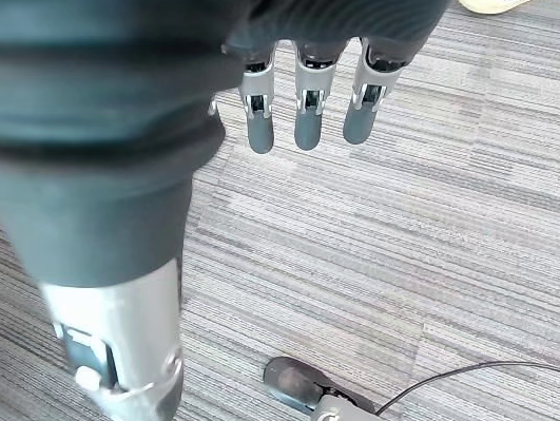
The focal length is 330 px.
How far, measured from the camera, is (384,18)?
87mm

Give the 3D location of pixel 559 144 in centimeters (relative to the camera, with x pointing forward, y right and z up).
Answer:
(66.0, 49.4, 11.5)

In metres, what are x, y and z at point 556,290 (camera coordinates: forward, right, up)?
(0.566, 0.433, -0.129)

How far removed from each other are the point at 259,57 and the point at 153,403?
130mm

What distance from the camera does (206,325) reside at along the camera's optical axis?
555 mm

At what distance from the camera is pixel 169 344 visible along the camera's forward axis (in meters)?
0.074

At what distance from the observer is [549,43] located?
2.444 ft

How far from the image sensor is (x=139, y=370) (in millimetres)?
70

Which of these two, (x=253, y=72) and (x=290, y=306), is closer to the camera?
(x=253, y=72)

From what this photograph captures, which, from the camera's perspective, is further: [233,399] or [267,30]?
[233,399]

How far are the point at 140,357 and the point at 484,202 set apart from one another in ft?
2.215

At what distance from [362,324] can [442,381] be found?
0.138 metres

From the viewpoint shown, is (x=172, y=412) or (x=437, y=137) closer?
(x=172, y=412)

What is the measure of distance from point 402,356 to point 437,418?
9.6 cm

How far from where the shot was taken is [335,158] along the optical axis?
668 mm

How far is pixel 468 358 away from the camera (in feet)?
1.744

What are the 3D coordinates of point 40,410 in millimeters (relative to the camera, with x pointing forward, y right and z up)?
(523, -423, -354)

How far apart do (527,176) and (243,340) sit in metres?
0.571

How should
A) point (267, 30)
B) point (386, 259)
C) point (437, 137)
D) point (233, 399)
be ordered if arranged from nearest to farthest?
1. point (267, 30)
2. point (233, 399)
3. point (386, 259)
4. point (437, 137)

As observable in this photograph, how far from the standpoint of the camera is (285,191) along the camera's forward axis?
0.646 m

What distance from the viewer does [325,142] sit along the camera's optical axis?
68.3 cm

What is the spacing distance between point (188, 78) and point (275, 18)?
37mm

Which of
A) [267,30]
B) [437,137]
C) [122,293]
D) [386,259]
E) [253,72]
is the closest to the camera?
[122,293]
